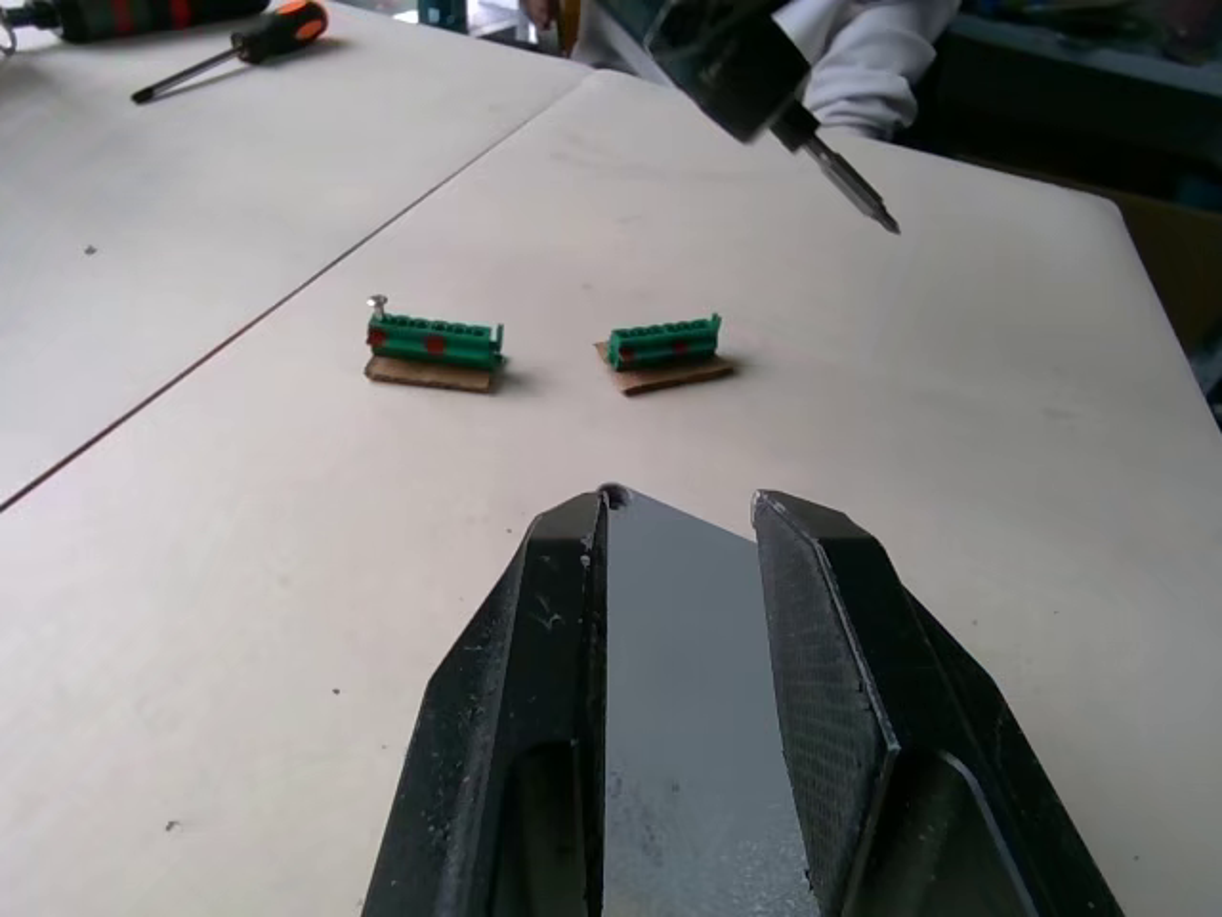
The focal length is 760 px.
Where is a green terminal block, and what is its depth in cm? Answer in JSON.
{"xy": [680, 342], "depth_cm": 29.8}
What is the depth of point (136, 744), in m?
0.171
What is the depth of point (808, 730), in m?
0.074
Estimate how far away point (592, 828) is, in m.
0.062
